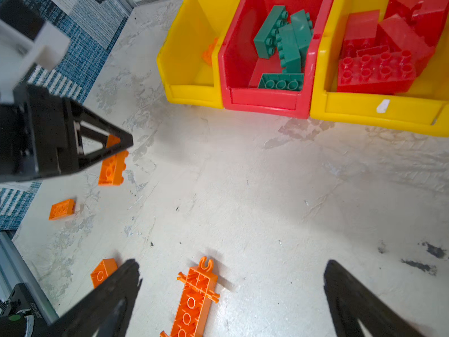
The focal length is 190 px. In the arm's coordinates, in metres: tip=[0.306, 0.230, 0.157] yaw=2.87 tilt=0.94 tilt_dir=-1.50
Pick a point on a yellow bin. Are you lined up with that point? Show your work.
Yellow bin: pixel (430, 110)
Where the gripper would land, going straight down: (281, 261)
Error right in the image ≈ 0.148 m
Error up in the image ≈ 0.115 m
Image right, in the arm's axes = (cos(yaw), sin(yaw)) = (cos(2.87), sin(2.87)) = (-0.963, 0.268)
Image up, in the arm's axes = (-sin(yaw), cos(yaw)) = (-0.268, -0.963)
Move = error right * image right + error up * image up = 0.148 * (-0.963, 0.268) + 0.115 * (-0.268, -0.963) = (-0.173, -0.071) m
New position = tip + move = (0.306, 0.230) + (-0.173, -0.071) = (0.133, 0.159) m
Length of the move = sqrt((-0.173)^2 + (-0.071)^2) = 0.187 m
Lined up (within 0.02 m)? 0.187 >= 0.02, so no
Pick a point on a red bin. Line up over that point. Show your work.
Red bin: pixel (243, 68)
Where the gripper would land, going straight down: (281, 261)
Error right in the image ≈ -0.023 m
Error up in the image ≈ 0.244 m
Image right, in the arm's axes = (cos(yaw), sin(yaw)) = (cos(2.87), sin(2.87)) = (-0.963, 0.268)
Image up, in the arm's axes = (-sin(yaw), cos(yaw)) = (-0.268, -0.963)
Move = error right * image right + error up * image up = -0.023 * (-0.963, 0.268) + 0.244 * (-0.268, -0.963) = (-0.043, -0.241) m
New position = tip + move = (0.306, 0.230) + (-0.043, -0.241) = (0.263, -0.011) m
Length of the move = sqrt((-0.043)^2 + (-0.241)^2) = 0.245 m
Lined up before moving (within 0.02 m)? 0.245 >= 0.02, so no
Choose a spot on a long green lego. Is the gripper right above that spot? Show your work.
Long green lego: pixel (288, 47)
Where the gripper would land, going straight down: (281, 261)
Error right in the image ≈ 0.042 m
Error up in the image ≈ 0.246 m
Image right, in the arm's axes = (cos(yaw), sin(yaw)) = (cos(2.87), sin(2.87)) = (-0.963, 0.268)
Image up, in the arm's axes = (-sin(yaw), cos(yaw)) = (-0.268, -0.963)
Move = error right * image right + error up * image up = 0.042 * (-0.963, 0.268) + 0.246 * (-0.268, -0.963) = (-0.106, -0.226) m
New position = tip + move = (0.306, 0.230) + (-0.106, -0.226) = (0.200, 0.004) m
Length of the move = sqrt((-0.106)^2 + (-0.226)^2) = 0.250 m
Lined up (within 0.02 m)? 0.250 >= 0.02, so no
